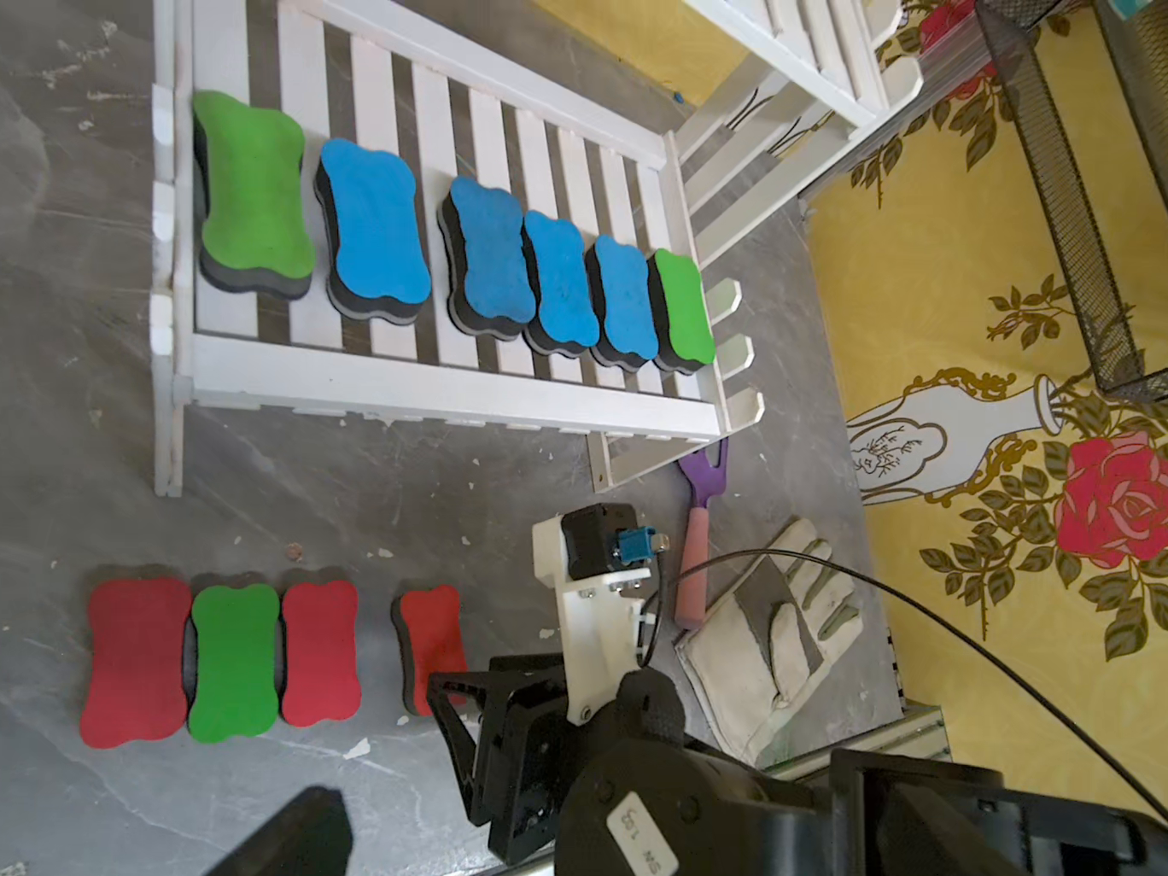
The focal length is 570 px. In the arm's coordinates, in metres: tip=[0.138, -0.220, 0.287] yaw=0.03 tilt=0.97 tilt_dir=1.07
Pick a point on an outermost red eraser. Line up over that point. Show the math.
Outermost red eraser: at (321, 606)
Where the gripper would land: (299, 738)
Error right in the image ≈ -0.001 m
Error up in the image ≈ 0.066 m
Image right, in the arm's axes = (cos(yaw), sin(yaw)) = (cos(0.03), sin(0.03)) = (1.000, 0.030)
Image up, in the arm's axes = (-sin(yaw), cos(yaw)) = (-0.030, 1.000)
Move = error right × image right + error up × image up = -0.001 × (1.000, 0.030) + 0.066 × (-0.030, 1.000) = (-0.003, 0.066) m
New position = tip + move = (0.138, -0.220) + (-0.003, 0.066) = (0.135, -0.154) m
Distance to move = √((-0.003)² + 0.066²) = 0.066 m
Lined up before the move (within 0.02 m)? 0.066 ≥ 0.02, so no
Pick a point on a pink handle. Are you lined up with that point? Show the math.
Pink handle: at (697, 546)
Where the gripper would land: (299, 738)
Error right in the image ≈ 0.297 m
Error up in the image ≈ 0.141 m
Image right, in the arm's axes = (cos(yaw), sin(yaw)) = (cos(0.03), sin(0.03)) = (1.000, 0.030)
Image up, in the arm's axes = (-sin(yaw), cos(yaw)) = (-0.030, 1.000)
Move = error right × image right + error up × image up = 0.297 × (1.000, 0.030) + 0.141 × (-0.030, 1.000) = (0.293, 0.150) m
New position = tip + move = (0.138, -0.220) + (0.293, 0.150) = (0.431, -0.070) m
Distance to move = √(0.293² + 0.150²) = 0.329 m
Lined up (within 0.02 m)? 0.329 ≥ 0.02, so no
